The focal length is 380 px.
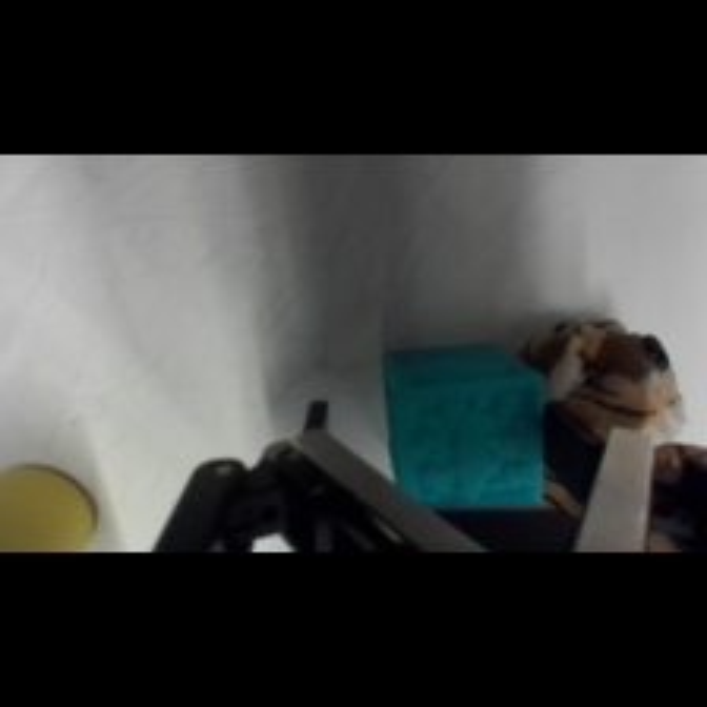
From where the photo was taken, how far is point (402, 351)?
0.18m

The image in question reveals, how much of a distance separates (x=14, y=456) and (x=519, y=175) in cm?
27.1

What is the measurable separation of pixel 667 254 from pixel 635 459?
5.01 inches

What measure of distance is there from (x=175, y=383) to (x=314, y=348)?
68 mm

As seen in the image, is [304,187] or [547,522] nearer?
[547,522]

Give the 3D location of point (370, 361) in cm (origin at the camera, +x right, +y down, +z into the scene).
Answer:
(0.8, 0.1, 18.1)

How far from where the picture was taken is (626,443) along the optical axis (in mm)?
102

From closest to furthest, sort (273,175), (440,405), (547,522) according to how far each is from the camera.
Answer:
(547,522)
(440,405)
(273,175)

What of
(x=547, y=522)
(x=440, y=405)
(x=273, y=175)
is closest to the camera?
(x=547, y=522)

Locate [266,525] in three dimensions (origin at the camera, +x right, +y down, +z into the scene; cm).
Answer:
(-2.3, 4.4, 10.0)

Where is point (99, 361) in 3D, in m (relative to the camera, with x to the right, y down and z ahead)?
(-0.119, 0.001, 0.178)

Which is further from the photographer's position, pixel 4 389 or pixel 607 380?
pixel 4 389

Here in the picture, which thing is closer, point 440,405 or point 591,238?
point 440,405

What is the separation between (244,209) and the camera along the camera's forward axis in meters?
0.16

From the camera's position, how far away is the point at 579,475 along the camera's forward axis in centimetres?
11.9

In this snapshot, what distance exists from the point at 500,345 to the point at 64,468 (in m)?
0.22

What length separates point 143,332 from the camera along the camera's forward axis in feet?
0.57

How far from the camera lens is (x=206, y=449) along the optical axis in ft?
0.62

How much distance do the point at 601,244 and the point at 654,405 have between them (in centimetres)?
7.5

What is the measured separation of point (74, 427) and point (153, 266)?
90 mm

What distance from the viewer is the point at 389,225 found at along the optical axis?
0.17 meters

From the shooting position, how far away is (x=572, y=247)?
17.1cm

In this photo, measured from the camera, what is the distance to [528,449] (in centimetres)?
14.4
